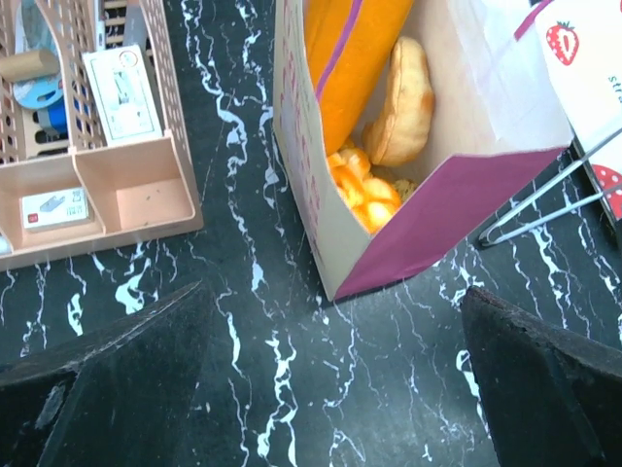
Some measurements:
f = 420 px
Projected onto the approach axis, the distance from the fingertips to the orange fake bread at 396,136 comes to 19.2 cm.
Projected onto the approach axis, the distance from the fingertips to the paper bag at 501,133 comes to 12.6 cm.
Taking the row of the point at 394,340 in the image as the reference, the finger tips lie above it.
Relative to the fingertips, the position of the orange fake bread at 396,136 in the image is higher.
